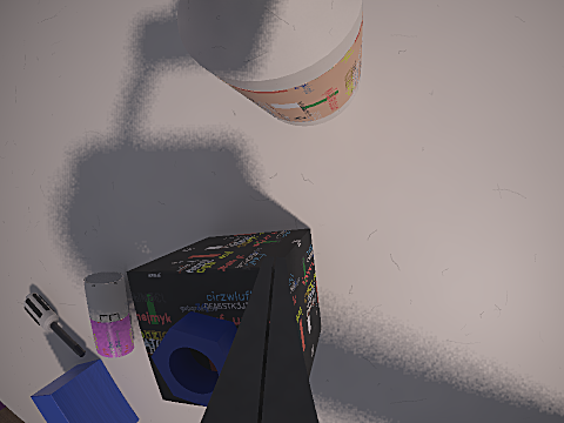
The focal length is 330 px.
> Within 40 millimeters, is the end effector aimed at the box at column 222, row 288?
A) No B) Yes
B
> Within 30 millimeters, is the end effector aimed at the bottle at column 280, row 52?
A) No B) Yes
A
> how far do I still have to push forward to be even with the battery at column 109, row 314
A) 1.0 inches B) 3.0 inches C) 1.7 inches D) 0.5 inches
C
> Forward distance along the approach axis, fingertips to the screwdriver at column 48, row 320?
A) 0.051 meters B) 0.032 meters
A
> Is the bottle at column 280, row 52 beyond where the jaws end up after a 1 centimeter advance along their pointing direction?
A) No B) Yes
B
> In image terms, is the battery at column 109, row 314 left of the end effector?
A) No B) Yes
B
